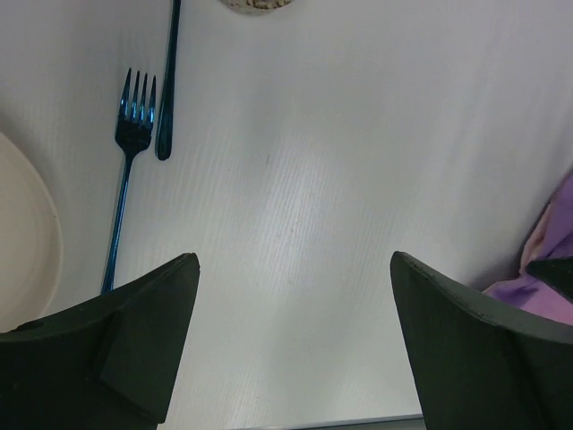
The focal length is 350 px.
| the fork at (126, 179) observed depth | 25.3 cm. |
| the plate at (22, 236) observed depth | 24.3 cm. |
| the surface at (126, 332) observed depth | 8.7 cm. |
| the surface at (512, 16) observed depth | 32.5 cm. |
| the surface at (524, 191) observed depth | 39.4 cm. |
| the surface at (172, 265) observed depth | 12.5 cm. |
